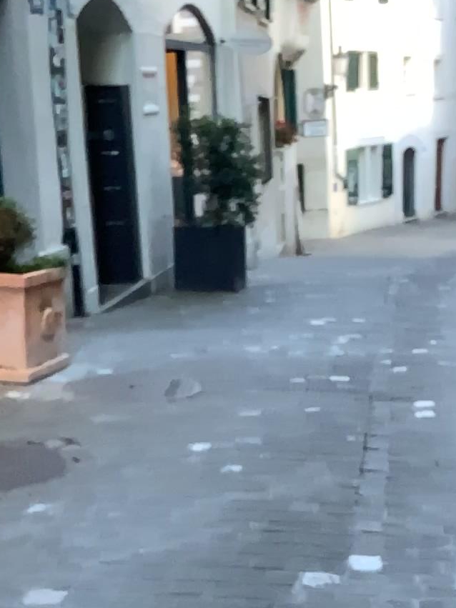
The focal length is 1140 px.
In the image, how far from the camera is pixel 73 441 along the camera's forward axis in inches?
184

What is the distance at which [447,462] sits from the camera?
4.22 m

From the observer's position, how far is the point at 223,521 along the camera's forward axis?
367cm

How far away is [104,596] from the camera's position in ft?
10.1
